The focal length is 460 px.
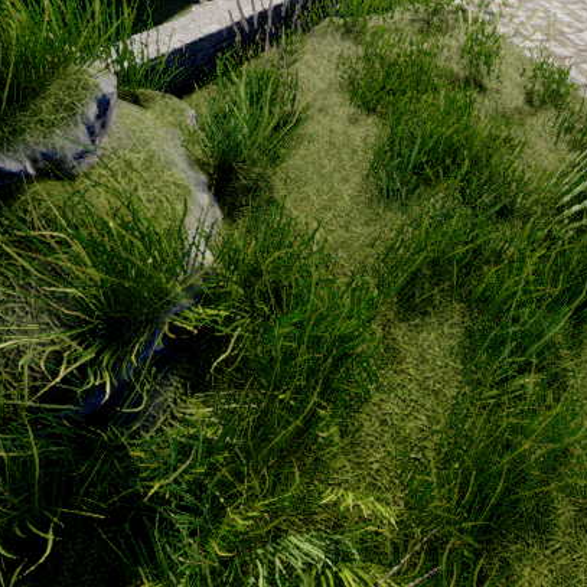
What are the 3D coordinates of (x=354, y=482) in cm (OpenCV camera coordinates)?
(33, 98, 249)

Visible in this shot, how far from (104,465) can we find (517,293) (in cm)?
274

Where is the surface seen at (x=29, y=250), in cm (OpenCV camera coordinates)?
(-139, -24, 251)

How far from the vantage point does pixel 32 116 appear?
267 cm

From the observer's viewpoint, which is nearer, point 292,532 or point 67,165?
point 292,532

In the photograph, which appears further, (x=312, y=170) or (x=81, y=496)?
(x=312, y=170)

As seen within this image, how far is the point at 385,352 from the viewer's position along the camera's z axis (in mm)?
2995

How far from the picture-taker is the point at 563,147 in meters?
4.81

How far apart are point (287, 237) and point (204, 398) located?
45.1 inches

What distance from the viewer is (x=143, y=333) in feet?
8.10

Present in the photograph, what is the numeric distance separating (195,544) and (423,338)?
1797 millimetres

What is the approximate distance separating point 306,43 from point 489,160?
3.12 m

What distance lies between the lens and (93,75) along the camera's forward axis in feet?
9.54

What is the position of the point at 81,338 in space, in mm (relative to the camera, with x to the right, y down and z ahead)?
(-1046, 211, 2369)

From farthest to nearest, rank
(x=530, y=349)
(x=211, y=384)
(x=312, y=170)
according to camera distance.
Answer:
(x=312, y=170) > (x=530, y=349) > (x=211, y=384)

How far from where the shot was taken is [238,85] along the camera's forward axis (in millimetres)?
3476

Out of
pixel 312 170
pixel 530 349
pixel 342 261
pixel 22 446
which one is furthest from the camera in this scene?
pixel 312 170

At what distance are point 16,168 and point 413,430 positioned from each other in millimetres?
2581

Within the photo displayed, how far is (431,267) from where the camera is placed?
350cm

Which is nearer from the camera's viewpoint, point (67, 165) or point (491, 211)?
point (67, 165)

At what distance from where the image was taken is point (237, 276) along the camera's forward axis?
291 cm

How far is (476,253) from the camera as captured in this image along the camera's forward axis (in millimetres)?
3659

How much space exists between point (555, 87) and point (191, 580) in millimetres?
6728
